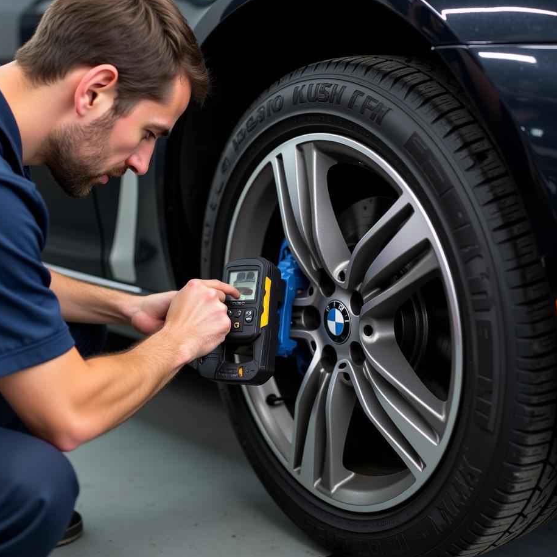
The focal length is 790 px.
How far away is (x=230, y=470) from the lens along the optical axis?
187cm

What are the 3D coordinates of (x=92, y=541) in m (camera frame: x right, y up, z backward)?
(-0.36, -0.51, -1.56)

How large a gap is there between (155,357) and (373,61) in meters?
0.60

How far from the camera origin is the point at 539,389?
110cm

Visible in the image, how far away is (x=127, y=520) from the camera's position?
1644 millimetres

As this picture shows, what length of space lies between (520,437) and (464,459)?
106 millimetres

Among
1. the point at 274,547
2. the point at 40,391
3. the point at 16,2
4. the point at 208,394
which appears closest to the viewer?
the point at 40,391

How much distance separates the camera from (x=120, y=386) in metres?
1.16

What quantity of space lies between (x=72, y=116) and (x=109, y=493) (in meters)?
0.91

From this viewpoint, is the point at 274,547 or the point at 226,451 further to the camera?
the point at 226,451

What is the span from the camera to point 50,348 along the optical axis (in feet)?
3.42

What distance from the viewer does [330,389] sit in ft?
4.61

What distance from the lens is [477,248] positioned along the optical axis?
112 centimetres

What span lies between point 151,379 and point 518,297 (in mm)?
553

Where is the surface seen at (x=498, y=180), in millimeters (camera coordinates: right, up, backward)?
(314, 140, -1128)

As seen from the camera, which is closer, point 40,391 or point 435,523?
point 40,391

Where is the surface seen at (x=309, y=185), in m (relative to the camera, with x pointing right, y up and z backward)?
(0.06, 0.17, -1.43)

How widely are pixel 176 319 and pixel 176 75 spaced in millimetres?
404

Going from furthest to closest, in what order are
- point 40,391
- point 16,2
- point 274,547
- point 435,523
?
point 16,2, point 274,547, point 435,523, point 40,391

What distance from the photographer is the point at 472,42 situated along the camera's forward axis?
3.57 feet

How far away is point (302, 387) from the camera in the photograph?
145 cm

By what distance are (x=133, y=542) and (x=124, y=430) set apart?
63 cm

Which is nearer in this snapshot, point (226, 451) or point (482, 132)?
point (482, 132)
